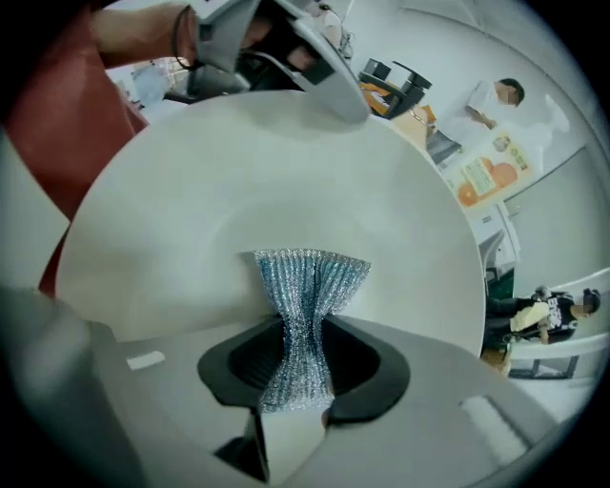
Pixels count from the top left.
| point column 301, row 280 → point column 276, row 289 length (cm) | 1.9 |
| point column 302, row 330 range from camera (cm) | 9.7 |
| farther from camera (point column 413, row 191 vs point column 305, row 282) | point column 413, row 191 |
| camera-to-point column 301, row 280 distance (cm) | 10.3 |
| depth to point column 276, row 289 (cm) | 10.0 |
| estimated 3D distance, point column 297, row 267 to point column 305, row 282 (cm) | 1.3 |
